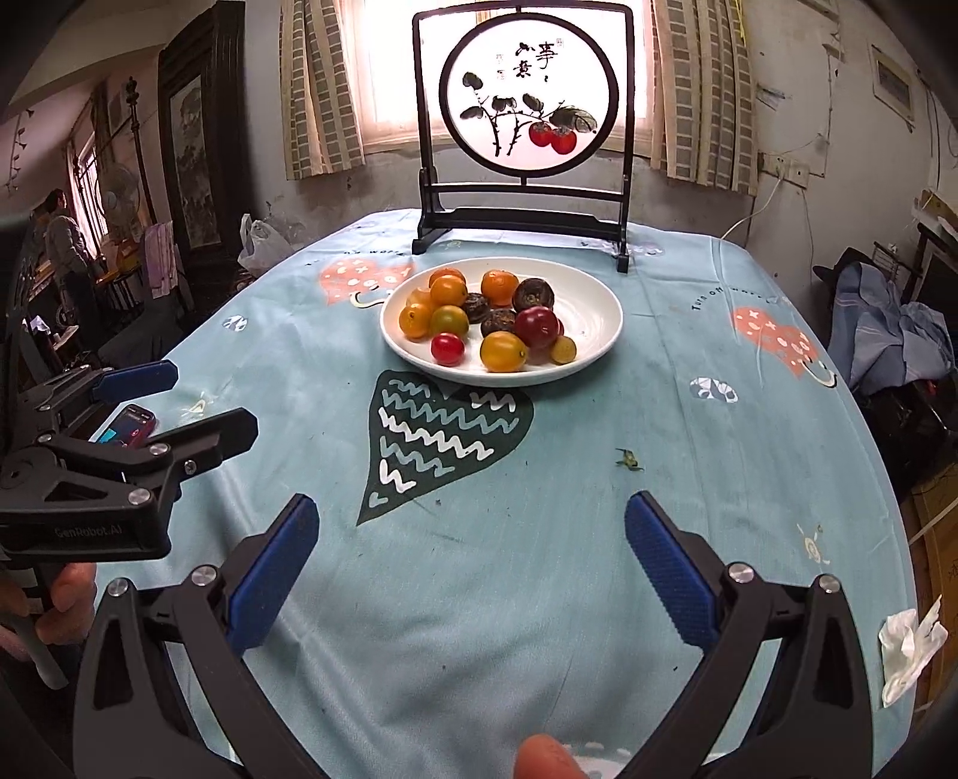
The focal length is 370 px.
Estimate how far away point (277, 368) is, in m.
0.37
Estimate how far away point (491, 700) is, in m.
0.14
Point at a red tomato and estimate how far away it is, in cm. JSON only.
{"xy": [447, 347], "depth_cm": 33.4}
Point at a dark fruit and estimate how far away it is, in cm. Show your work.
Location: (533, 290)
Opposite edges: (513, 296), (552, 291)
Size in pixels = √((552 − 513)² + (296 − 291)²) = 39 px
Actual size ≈ 4.0 cm
Depth = focal length × actual size / size in pixels = 370 × 4.0 / 39 = 37.9 cm
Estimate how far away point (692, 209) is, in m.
0.94
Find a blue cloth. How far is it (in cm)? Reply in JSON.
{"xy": [484, 612], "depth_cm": 18.5}
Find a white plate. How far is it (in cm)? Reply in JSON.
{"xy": [587, 307], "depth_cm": 40.6}
